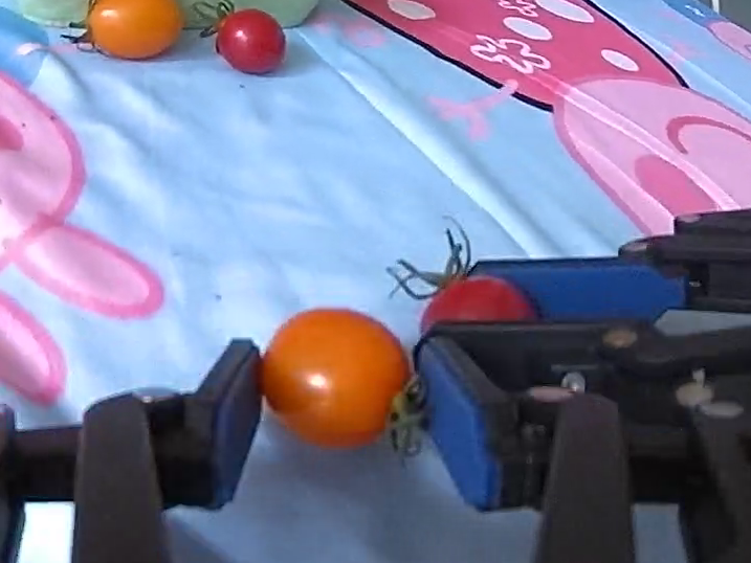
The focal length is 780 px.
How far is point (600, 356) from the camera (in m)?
0.146
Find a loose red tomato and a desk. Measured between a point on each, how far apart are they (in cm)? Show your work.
Loose red tomato: pixel (249, 42), depth ≈ 28.7 cm
Desk: pixel (228, 169), depth ≈ 24.1 cm
Offset across the image ≈ 4.8 cm
Depth offset = 28.7 − 24.1 = 4.6 cm
Total distance = √(offset across the image² + depth offset²) = √(4.8² + 4.6²) = 6.6 cm
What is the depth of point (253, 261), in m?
0.209
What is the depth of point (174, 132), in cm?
24.9
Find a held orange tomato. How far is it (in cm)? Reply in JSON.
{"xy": [334, 377], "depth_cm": 14.5}
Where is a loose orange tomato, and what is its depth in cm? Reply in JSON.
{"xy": [133, 21], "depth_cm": 27.3}
